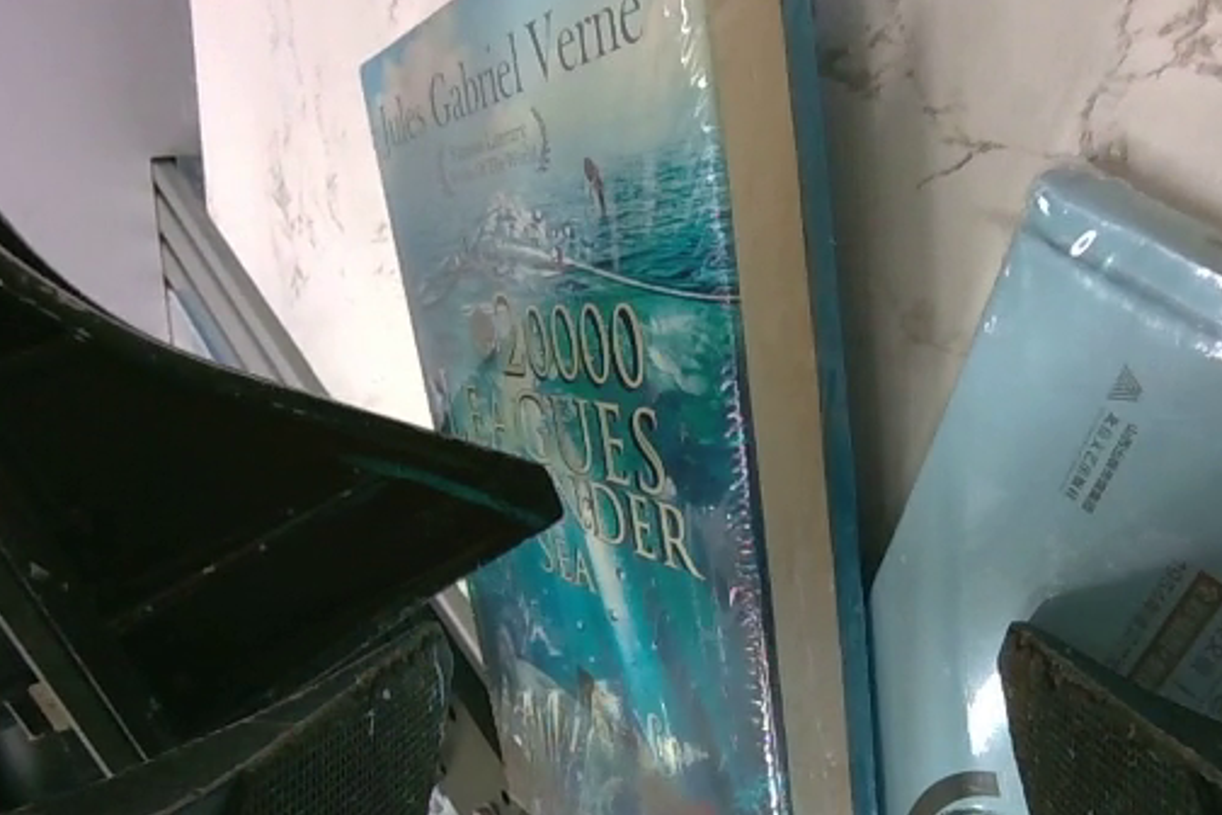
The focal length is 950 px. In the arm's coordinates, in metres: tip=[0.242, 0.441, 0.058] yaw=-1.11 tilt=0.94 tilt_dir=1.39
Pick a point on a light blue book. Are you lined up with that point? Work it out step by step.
Light blue book: pixel (1206, 466)
Spot straight below the gripper: (774, 621)
Gap right in the image ≈ 0.054 m
Gap up in the image ≈ 0.033 m
Image right, in the arm's axes = (cos(yaw), sin(yaw)) = (cos(-1.11), sin(-1.11)) = (0.445, -0.896)
Image up, in the arm's axes = (-sin(yaw), cos(yaw)) = (0.896, 0.445)
Move = gap right × image right + gap up × image up = 0.054 × (0.445, -0.896) + 0.033 × (0.896, 0.445) = (0.054, -0.034) m
Goal = tip + move = (0.242, 0.441) + (0.054, -0.034) = (0.296, 0.407) m
Distance to move = √(0.054² + (-0.034)²) = 0.064 m
Lined up (within 0.02 m)? 0.064 ≥ 0.02, so no
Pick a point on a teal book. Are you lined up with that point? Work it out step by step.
Teal book: pixel (597, 132)
Spot straight below the gripper: (774, 621)
Gap right in the image ≈ -0.040 m
Gap up in the image ≈ 0.075 m
Image right, in the arm's axes = (cos(yaw), sin(yaw)) = (cos(-1.11), sin(-1.11)) = (0.445, -0.896)
Image up, in the arm's axes = (-sin(yaw), cos(yaw)) = (0.896, 0.445)
Move = gap right × image right + gap up × image up = -0.040 × (0.445, -0.896) + 0.075 × (0.896, 0.445) = (0.049, 0.069) m
Goal = tip + move = (0.242, 0.441) + (0.049, 0.069) = (0.291, 0.510) m
Distance to move = √(0.049² + 0.069²) = 0.085 m
Lined up (within 0.02 m)? 0.085 ≥ 0.02, so no
